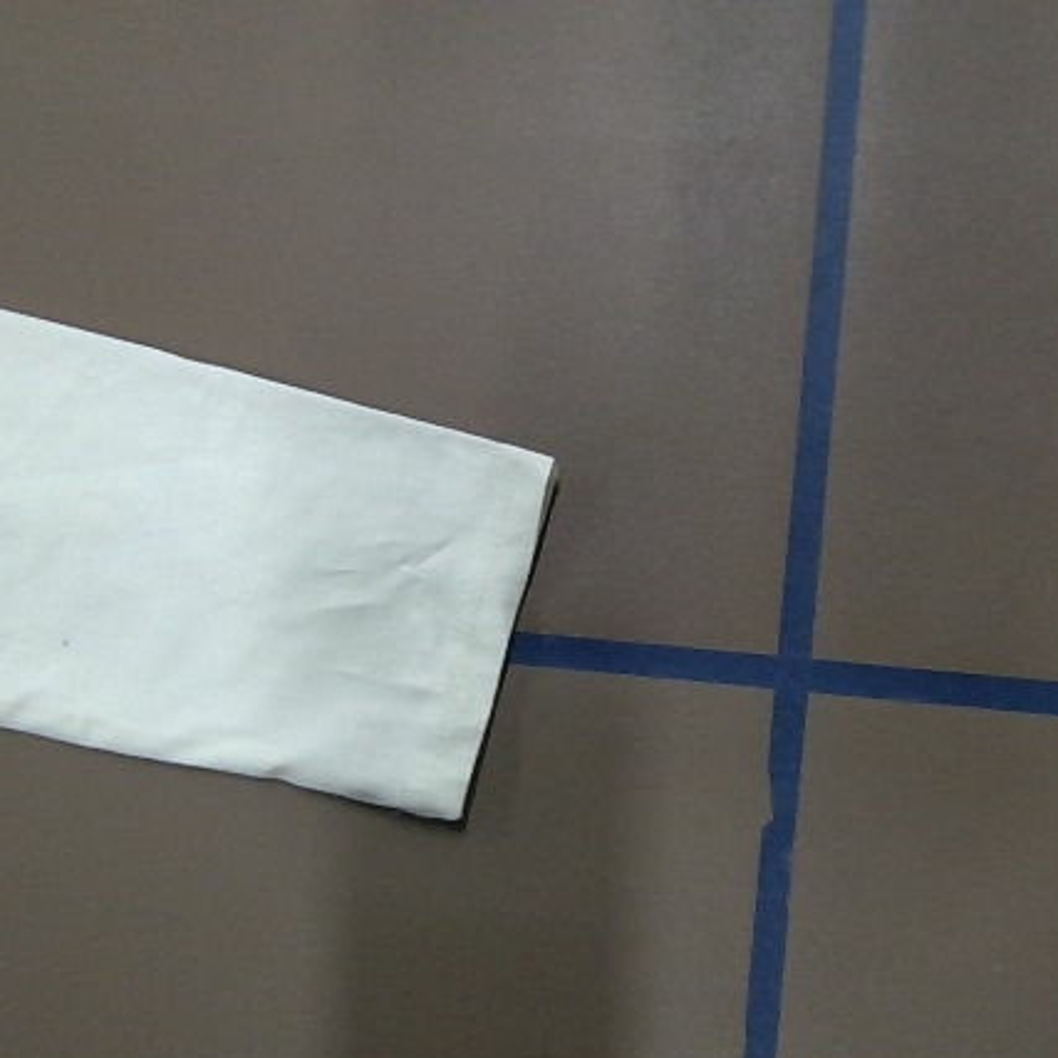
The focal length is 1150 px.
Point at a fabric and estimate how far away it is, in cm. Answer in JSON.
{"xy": [100, 543], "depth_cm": 36.3}
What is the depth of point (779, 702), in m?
0.344
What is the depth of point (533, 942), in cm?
34.9
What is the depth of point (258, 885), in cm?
35.7
